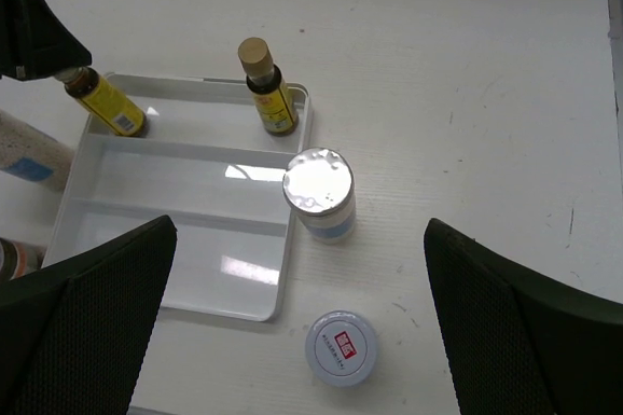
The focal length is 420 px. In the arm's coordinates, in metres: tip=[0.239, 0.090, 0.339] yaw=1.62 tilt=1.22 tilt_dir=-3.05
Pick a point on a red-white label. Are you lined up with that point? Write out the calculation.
Red-white label: pixel (343, 340)
Where the gripper would land if it went straight down: (347, 293)
Offset right in the picture: about 0.001 m
Offset up in the picture: about -0.045 m
Picture right, in the arm's axes = (cos(yaw), sin(yaw)) = (cos(1.62), sin(1.62)) = (-0.049, 0.999)
Picture up, in the arm's axes = (-sin(yaw), cos(yaw)) = (-0.999, -0.049)
Move = offset right * picture right + offset up * picture up = 0.001 * (-0.049, 0.999) + (-0.045) * (-0.999, -0.049) = (0.045, 0.003) m
Goal = tip + move = (0.239, 0.090) + (0.045, 0.003) = (0.284, 0.093) m
Distance to move = sqrt(0.045^2 + 0.003^2) = 0.045 m
Lined up (within 0.02 m)? 0.045 >= 0.02, so no
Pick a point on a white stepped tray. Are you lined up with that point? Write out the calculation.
White stepped tray: pixel (206, 167)
Where the gripper would land if it went straight down: (347, 293)
Offset right in the picture: about -0.170 m
Offset up in the picture: about 0.149 m
Picture right, in the arm's axes = (cos(yaw), sin(yaw)) = (cos(1.62), sin(1.62)) = (-0.049, 0.999)
Picture up, in the arm's axes = (-sin(yaw), cos(yaw)) = (-0.999, -0.049)
Move = offset right * picture right + offset up * picture up = -0.170 * (-0.049, 0.999) + 0.149 * (-0.999, -0.049) = (-0.141, -0.177) m
Goal = tip + move = (0.239, 0.090) + (-0.141, -0.177) = (0.098, -0.087) m
Distance to move = sqrt((-0.141)^2 + (-0.177)^2) = 0.226 m
Lined up (within 0.02 m)? 0.226 >= 0.02, so no
